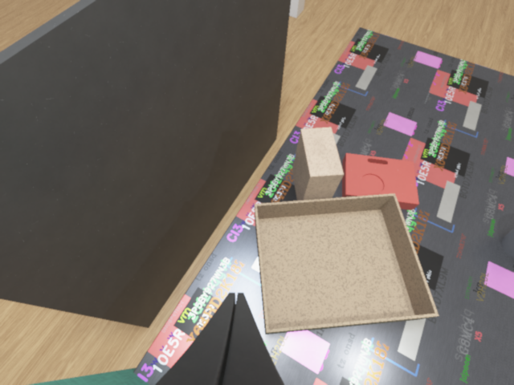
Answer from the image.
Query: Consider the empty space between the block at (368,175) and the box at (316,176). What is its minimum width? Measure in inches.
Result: 1.6
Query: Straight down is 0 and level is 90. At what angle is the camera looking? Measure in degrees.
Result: 29
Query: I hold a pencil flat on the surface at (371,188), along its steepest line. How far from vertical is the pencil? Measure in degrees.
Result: 89
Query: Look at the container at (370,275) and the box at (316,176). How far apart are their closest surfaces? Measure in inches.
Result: 0.3
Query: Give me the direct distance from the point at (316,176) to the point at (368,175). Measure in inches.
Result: 8.2
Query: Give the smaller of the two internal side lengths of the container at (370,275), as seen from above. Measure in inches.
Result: 8.8
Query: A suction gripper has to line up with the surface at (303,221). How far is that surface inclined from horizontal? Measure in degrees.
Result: 0
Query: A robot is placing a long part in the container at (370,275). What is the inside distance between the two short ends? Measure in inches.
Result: 11.0
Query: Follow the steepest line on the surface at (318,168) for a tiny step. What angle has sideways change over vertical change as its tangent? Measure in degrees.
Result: 90
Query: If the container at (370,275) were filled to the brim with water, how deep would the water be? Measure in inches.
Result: 2.7
